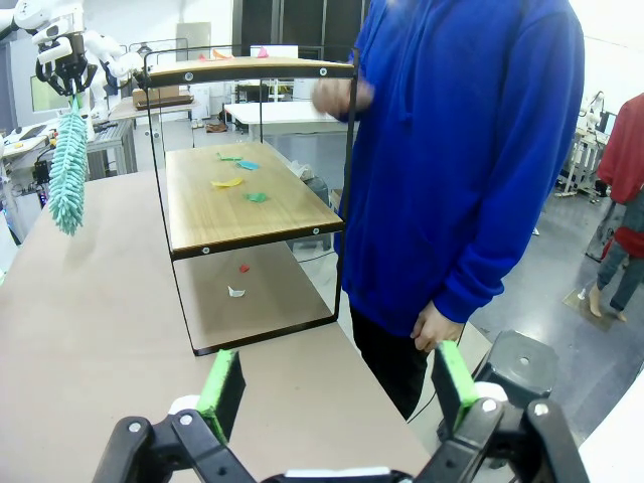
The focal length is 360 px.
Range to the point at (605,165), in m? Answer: About 1.524 m from the camera.
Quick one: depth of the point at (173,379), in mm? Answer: Somewhere near 408 mm.
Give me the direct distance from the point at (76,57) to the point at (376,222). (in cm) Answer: I get 74.3 cm.
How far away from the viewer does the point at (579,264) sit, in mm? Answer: Estimated at 2289 mm.
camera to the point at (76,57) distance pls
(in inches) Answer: Approximately 23.3 in.
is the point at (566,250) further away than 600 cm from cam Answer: No.
